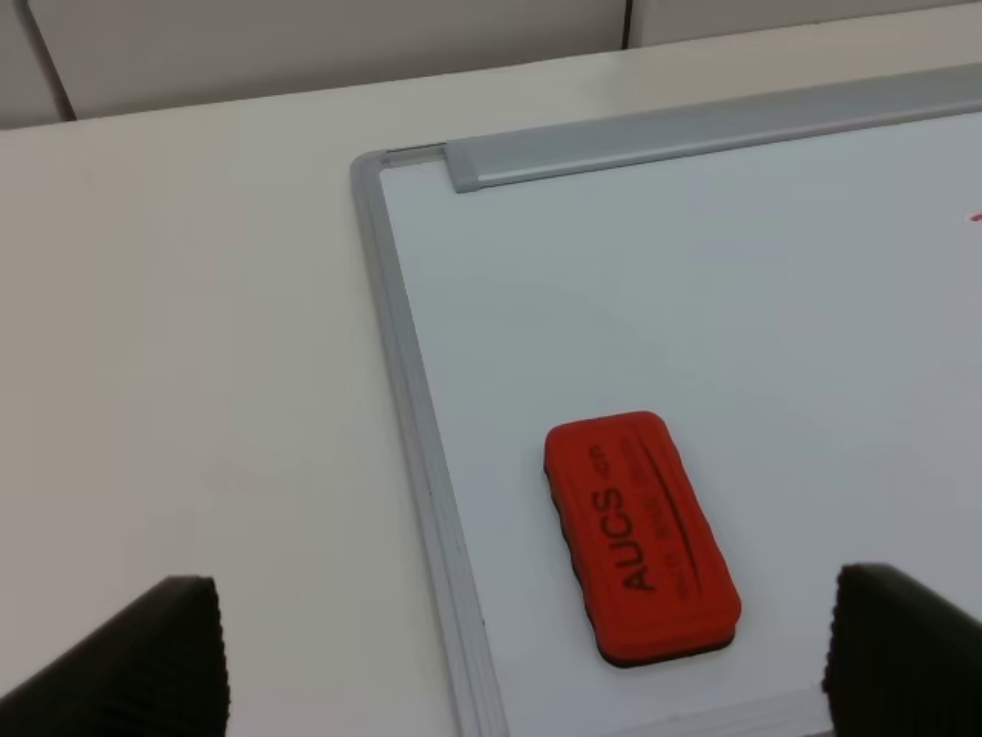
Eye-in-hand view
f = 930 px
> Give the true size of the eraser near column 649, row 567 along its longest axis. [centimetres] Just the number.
10.4
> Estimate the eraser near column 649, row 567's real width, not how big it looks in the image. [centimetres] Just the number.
5.7
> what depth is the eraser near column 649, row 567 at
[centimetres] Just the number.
36.5
